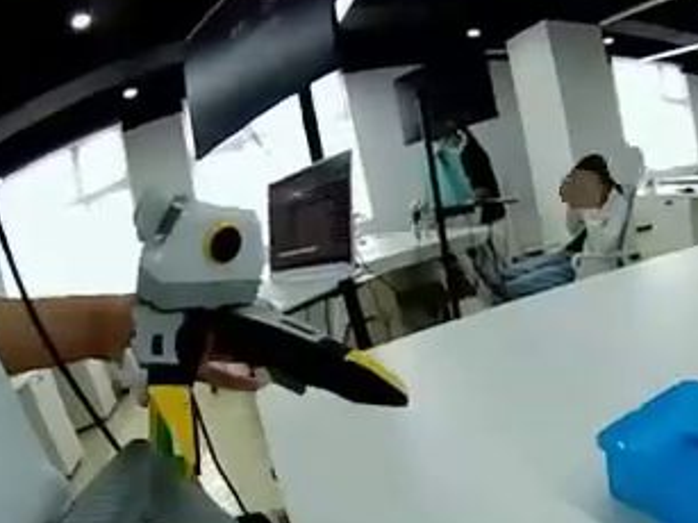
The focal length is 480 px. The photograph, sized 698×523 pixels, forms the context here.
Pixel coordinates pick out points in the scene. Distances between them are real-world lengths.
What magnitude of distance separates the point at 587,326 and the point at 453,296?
1581mm

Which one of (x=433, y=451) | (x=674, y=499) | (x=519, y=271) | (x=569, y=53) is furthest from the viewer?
(x=569, y=53)

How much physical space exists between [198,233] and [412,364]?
48.0cm

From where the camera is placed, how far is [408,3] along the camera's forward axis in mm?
3641

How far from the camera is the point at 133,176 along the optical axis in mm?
4221

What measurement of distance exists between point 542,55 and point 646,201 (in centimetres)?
177.2

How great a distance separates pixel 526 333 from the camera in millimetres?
691

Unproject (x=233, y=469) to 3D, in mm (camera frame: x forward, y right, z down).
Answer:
(2123, -606, 941)

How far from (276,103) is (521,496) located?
31.63 inches

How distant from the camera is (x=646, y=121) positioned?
14.849ft

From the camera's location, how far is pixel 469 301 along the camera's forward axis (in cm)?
248.5

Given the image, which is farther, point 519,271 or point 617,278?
point 519,271

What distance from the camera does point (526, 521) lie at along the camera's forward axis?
28.5cm

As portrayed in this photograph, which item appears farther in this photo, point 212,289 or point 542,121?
point 542,121

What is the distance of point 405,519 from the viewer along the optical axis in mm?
336

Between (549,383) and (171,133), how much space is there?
14.689 ft

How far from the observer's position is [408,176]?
176.12 inches

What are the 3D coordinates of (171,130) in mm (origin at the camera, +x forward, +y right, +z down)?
(4273, -1738, -1286)

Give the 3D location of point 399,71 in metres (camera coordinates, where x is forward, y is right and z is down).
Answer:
(4.501, 0.370, -1.883)

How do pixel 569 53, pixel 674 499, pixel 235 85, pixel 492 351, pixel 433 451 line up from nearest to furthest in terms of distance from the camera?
pixel 674 499 < pixel 433 451 < pixel 492 351 < pixel 235 85 < pixel 569 53

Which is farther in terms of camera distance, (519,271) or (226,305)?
(519,271)

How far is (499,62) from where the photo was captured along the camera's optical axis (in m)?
4.630

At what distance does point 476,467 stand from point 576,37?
15.060 ft
